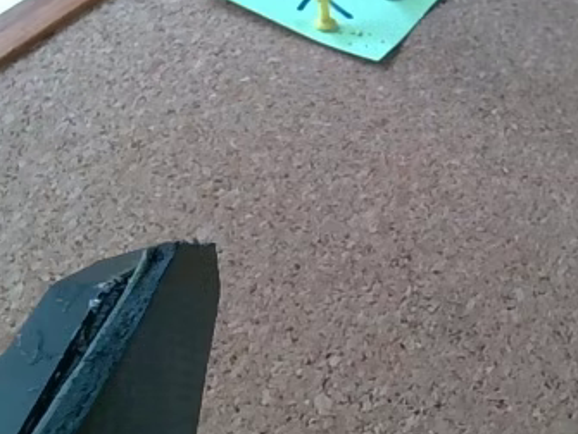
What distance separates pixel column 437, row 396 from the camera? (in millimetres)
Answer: roughly 152 millimetres
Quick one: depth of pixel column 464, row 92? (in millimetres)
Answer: roughly 218 millimetres
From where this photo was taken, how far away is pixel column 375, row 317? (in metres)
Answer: roughly 0.165 metres
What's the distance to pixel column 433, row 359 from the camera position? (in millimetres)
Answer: roughly 157 millimetres
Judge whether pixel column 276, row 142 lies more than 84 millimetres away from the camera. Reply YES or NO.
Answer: YES
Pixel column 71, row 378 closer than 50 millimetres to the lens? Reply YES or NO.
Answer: NO
